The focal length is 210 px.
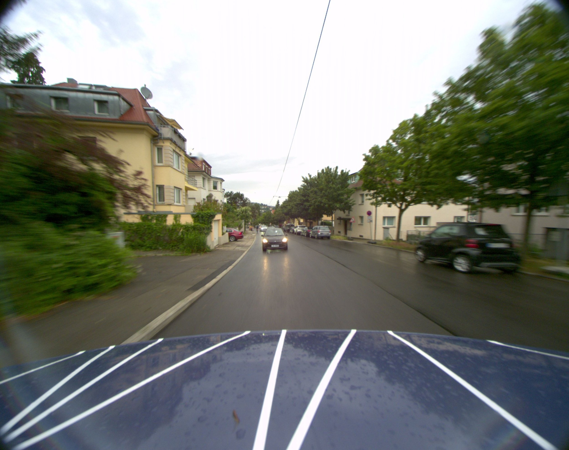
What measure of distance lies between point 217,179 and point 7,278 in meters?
31.9

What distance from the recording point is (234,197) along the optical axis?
7730cm

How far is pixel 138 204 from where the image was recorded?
23.0 feet

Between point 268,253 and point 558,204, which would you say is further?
point 268,253

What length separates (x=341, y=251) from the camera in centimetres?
1257

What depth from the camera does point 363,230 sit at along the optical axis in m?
26.6

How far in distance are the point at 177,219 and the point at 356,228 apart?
73.9ft

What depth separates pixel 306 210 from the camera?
110 ft

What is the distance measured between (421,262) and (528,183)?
4014 mm

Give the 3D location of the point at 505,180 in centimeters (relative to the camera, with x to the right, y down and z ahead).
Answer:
(804, -162, 751)

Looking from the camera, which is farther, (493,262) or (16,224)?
(493,262)

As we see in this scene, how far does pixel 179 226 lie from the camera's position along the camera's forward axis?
1284 centimetres

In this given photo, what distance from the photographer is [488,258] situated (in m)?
5.93

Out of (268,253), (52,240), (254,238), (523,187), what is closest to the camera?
(52,240)

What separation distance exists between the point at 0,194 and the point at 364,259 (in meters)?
11.5

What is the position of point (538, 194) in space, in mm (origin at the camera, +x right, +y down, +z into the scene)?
(7981, -958, 6487)

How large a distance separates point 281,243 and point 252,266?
4.58 metres

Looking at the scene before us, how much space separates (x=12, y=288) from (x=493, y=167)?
1224 centimetres

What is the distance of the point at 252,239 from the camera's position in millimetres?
25756

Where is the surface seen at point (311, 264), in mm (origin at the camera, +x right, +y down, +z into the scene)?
(1159, 1674, 8777)

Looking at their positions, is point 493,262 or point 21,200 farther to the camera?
point 493,262

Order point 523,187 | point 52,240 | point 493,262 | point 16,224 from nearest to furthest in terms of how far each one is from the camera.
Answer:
1. point 16,224
2. point 52,240
3. point 493,262
4. point 523,187

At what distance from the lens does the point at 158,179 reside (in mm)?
16541
